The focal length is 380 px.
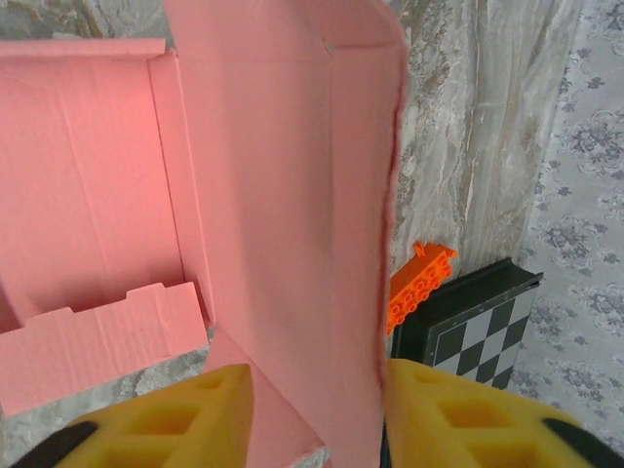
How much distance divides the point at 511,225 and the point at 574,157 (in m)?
0.10

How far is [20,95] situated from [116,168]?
48 millimetres

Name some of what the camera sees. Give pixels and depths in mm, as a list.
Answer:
- orange block (419, 285): 347 mm

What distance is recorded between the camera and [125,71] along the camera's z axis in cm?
17.7

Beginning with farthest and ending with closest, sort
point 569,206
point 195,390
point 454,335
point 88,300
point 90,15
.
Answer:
point 569,206 > point 454,335 > point 88,300 > point 90,15 > point 195,390

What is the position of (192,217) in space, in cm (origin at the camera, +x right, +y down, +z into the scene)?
(-6.1, -0.8, 19.3)

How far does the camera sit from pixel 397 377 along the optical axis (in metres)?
0.08

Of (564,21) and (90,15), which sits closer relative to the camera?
(90,15)

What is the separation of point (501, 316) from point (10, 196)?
43.2cm

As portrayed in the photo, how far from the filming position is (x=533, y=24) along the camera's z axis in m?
0.33

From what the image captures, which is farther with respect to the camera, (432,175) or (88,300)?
(432,175)

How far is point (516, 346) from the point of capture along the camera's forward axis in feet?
1.53

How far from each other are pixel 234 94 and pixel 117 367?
0.16m

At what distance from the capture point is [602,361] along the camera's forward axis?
0.45 metres

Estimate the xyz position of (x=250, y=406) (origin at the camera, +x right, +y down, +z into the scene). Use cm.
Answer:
(-1.5, 4.1, 9.1)

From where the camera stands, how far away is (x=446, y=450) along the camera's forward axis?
55 mm

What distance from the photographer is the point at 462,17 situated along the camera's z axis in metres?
0.28

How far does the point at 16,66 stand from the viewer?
0.516 feet
